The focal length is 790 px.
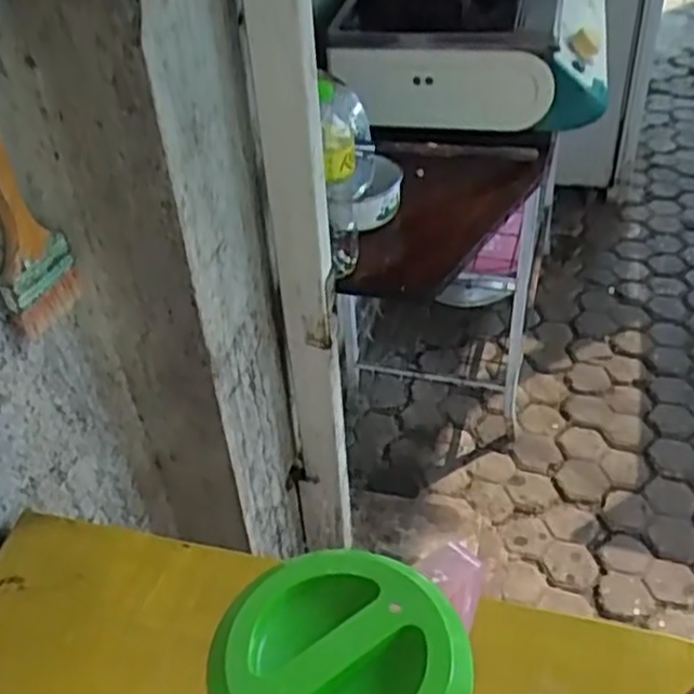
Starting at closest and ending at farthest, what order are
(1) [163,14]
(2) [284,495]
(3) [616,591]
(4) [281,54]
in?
1. (1) [163,14]
2. (4) [281,54]
3. (2) [284,495]
4. (3) [616,591]

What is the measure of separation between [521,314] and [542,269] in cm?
49.3

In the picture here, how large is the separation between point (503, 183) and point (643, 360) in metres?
0.883

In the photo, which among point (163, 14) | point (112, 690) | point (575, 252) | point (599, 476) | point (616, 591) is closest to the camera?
point (112, 690)

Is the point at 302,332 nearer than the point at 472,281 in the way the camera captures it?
Yes

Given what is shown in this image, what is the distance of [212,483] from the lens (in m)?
0.977

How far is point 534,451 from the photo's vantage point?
1682 mm

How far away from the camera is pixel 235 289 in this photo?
884 millimetres

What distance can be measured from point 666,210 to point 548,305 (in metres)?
0.509

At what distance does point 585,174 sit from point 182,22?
68.52 inches

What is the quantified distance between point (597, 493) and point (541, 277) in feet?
2.335

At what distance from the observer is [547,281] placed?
2.144 m

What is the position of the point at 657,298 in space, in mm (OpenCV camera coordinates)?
(781, -120, 2029)

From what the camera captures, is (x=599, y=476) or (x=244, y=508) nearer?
(x=244, y=508)

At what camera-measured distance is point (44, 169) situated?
27.48 inches

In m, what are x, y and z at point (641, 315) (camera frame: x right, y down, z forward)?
(0.727, -0.078, 1.990)

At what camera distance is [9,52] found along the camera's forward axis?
63.1 cm

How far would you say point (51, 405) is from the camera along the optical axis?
754mm

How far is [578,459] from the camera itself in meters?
1.666

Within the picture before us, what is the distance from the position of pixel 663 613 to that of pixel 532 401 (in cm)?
51.8

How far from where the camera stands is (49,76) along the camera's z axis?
656 millimetres

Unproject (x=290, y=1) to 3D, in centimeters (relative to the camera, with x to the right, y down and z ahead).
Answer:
(-5.3, -31.8, 73.4)

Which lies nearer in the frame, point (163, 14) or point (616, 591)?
point (163, 14)
